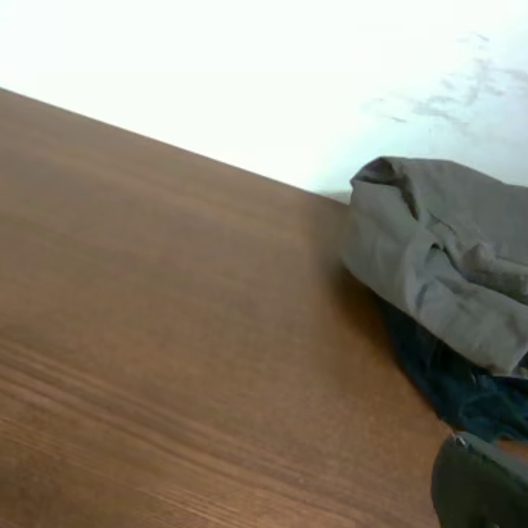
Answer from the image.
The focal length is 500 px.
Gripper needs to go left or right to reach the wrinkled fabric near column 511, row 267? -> To grasp the wrinkled fabric near column 511, row 267, the jaws have to slide right.
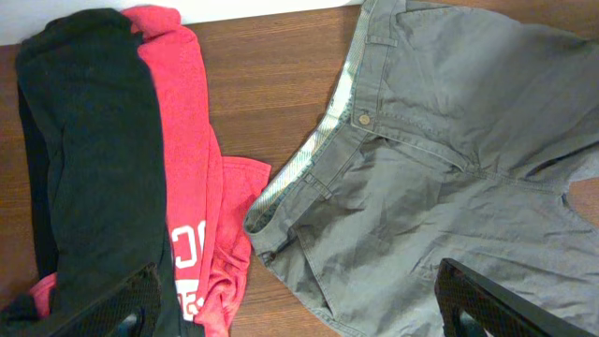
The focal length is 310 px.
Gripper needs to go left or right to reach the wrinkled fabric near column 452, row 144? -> To grasp the wrinkled fabric near column 452, row 144, the jaws have to slide right.
